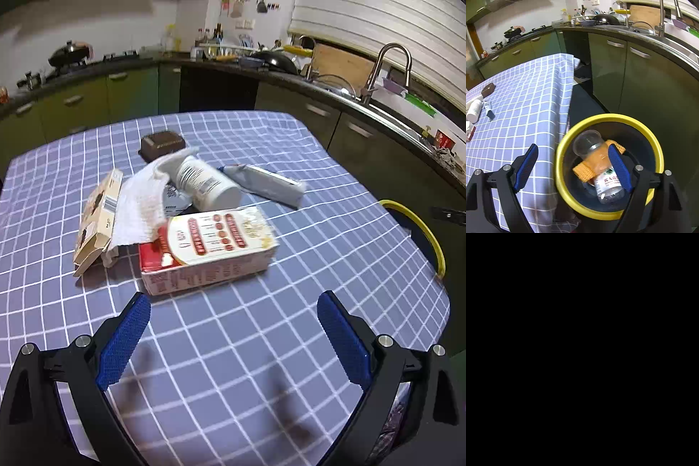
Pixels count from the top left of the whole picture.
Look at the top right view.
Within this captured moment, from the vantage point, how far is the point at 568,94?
313 mm

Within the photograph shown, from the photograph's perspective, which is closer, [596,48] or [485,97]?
[485,97]

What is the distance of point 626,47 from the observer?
466mm

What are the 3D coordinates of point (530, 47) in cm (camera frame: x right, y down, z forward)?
(-70.9, -98.0, 119.8)

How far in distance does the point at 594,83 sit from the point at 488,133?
0.972m

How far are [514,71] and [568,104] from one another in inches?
12.39

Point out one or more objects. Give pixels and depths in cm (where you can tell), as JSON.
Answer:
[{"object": "yellow-rimmed bin", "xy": [610, 118], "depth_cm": 26.0}, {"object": "orange sponge", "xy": [584, 171], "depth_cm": 23.3}, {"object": "water bottle", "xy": [608, 184]}, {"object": "clear plastic cup", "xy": [588, 143]}]

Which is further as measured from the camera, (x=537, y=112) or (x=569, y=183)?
(x=537, y=112)

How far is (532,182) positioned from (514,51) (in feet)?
5.414

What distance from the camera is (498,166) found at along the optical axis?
0.502 ft

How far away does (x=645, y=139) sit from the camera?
0.229 meters

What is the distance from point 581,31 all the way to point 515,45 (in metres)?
0.994

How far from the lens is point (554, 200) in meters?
0.134

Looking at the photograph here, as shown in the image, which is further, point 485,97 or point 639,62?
point 639,62

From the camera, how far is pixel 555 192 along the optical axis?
0.154 meters

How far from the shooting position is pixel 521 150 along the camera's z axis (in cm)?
17.5

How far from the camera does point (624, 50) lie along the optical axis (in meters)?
0.493

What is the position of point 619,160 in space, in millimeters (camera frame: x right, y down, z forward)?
(34, 39, 89)
